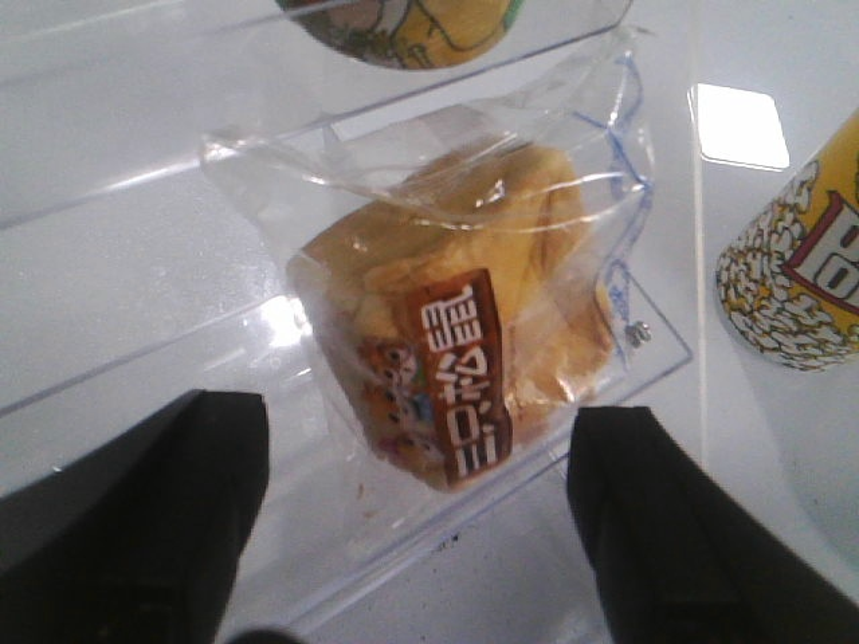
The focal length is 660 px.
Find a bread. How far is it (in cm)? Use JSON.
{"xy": [454, 305], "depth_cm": 13.7}
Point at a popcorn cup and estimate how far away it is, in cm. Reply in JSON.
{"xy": [788, 275], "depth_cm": 32.2}
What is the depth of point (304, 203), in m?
0.358
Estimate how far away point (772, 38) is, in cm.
50.5
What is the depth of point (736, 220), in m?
0.410
